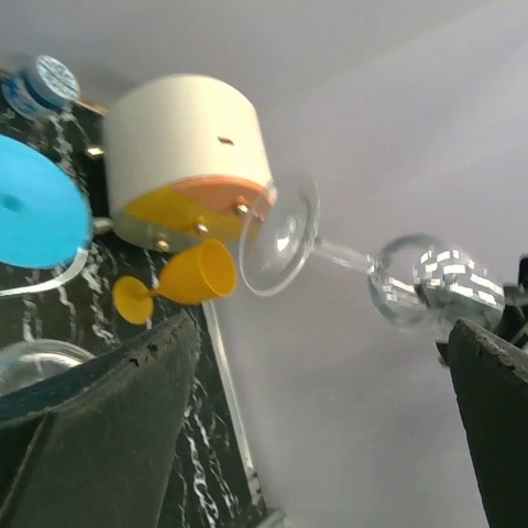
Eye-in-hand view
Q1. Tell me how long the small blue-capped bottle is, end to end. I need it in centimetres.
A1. 9.1 centimetres.

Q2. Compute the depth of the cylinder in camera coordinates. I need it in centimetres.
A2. Roughly 61.7 centimetres from the viewpoint.

